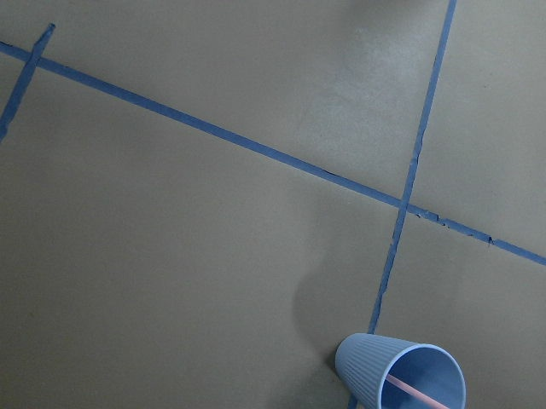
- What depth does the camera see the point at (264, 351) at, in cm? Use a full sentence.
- Relative to the camera, the point at (264, 351) sits at a depth of 39.2cm.
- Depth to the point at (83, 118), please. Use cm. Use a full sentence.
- From the viewpoint of this photo, the point at (83, 118) is 36.0cm away.
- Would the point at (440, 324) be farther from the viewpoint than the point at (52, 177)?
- Yes
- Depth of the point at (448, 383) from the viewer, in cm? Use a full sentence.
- The z-distance from the camera to the point at (448, 383) is 34.3cm.
